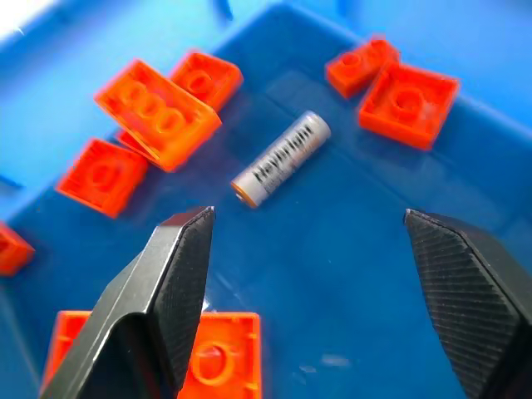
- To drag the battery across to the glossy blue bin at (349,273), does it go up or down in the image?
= down
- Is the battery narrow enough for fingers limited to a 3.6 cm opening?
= Yes.
